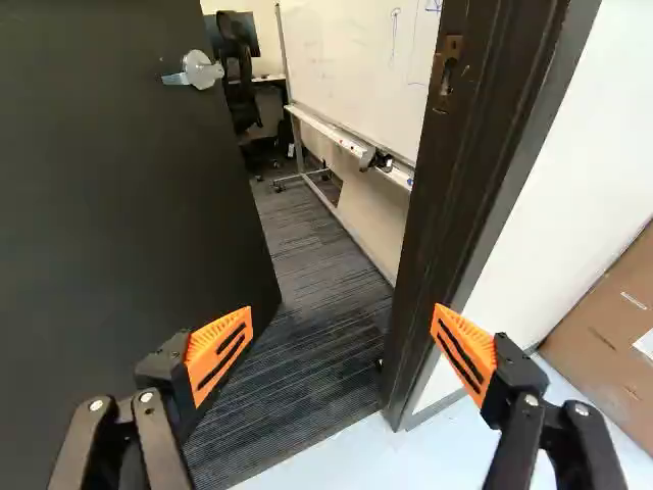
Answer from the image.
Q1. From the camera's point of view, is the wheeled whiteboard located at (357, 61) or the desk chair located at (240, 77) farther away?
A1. Probably the desk chair.

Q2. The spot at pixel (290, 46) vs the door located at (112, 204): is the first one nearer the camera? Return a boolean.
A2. false

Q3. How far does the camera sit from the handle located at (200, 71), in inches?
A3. Close to 22.5 inches.

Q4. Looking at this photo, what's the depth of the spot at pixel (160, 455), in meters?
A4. The camera is 0.081 meters from the spot at pixel (160, 455).

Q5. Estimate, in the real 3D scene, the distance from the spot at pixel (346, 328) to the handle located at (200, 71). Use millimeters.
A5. 1054 millimeters or so.

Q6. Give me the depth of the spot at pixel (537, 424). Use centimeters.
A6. Roughly 9.2 centimeters.

